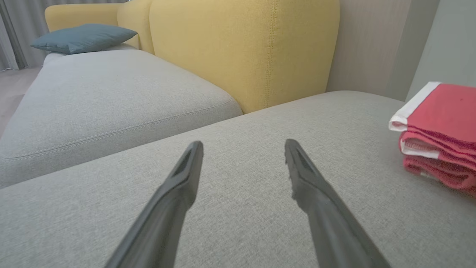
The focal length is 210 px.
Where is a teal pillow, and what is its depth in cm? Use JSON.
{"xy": [88, 38], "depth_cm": 123.8}
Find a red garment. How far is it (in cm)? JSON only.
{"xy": [457, 139], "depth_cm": 18.9}
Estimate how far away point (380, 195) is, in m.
0.213
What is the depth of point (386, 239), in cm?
17.0
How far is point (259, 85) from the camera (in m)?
0.596
